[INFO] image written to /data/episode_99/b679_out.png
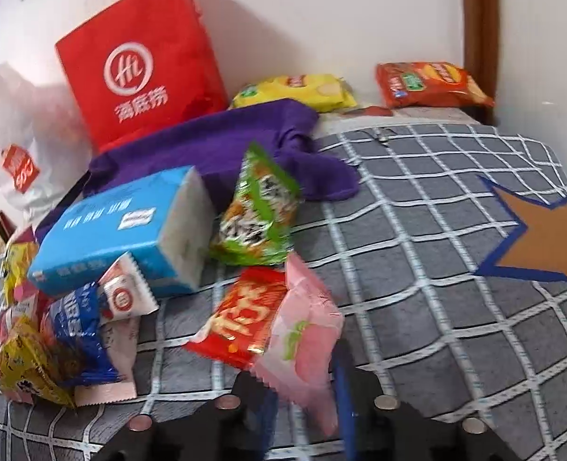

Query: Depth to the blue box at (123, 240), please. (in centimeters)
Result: 15.9
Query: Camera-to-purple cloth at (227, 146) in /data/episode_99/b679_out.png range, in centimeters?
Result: 35.1
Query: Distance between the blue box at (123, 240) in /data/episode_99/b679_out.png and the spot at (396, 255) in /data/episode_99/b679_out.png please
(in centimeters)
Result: 17.1
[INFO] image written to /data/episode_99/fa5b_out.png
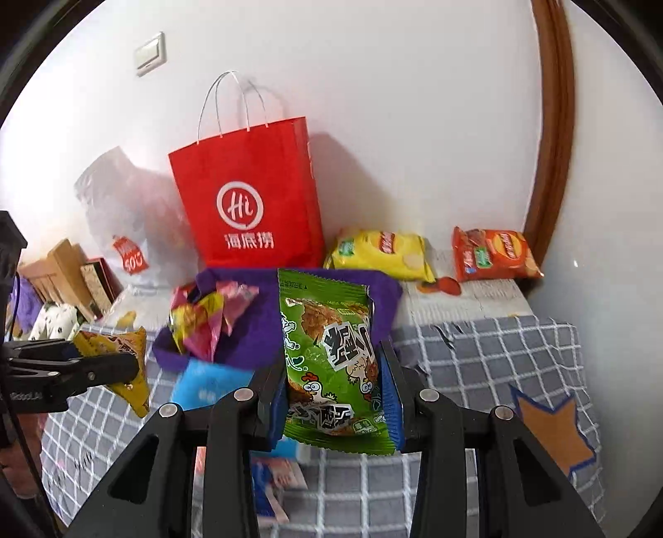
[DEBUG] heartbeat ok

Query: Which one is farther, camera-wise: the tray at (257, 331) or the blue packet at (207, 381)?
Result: tray
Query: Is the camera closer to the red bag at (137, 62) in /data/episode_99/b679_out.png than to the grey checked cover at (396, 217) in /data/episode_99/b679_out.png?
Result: no
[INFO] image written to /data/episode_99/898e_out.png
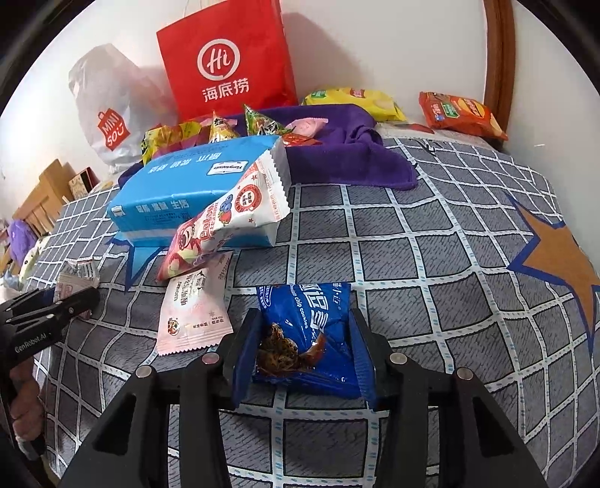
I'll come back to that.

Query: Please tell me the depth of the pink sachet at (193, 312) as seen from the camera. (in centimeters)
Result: 11.9
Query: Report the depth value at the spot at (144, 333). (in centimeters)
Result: 12.5
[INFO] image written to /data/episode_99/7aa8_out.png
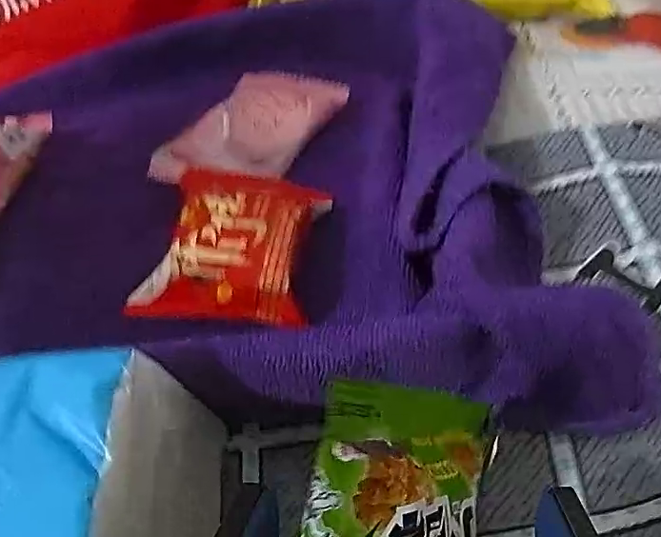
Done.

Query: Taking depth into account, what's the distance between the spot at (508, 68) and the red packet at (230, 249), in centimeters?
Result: 15.9
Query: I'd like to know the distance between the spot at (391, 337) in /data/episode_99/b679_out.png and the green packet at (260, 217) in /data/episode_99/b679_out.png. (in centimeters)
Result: 10.4
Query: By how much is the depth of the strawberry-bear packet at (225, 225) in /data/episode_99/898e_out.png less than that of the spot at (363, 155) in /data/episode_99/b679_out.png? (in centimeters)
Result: 16.5
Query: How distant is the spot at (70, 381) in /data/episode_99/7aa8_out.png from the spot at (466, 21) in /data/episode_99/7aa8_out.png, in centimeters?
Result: 20.9
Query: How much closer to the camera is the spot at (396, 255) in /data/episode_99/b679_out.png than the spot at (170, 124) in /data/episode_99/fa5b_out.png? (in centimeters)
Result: 18.9
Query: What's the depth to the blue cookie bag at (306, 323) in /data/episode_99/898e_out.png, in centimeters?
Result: 10.5
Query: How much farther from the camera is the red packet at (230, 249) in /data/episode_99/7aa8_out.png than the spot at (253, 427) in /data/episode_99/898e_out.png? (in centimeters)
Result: 9.1
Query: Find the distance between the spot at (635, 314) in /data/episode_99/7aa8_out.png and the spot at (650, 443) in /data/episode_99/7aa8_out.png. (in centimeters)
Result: 3.4
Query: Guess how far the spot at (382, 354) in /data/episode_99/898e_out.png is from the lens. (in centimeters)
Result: 7.7
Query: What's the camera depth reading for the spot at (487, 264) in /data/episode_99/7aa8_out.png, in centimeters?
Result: 13.7
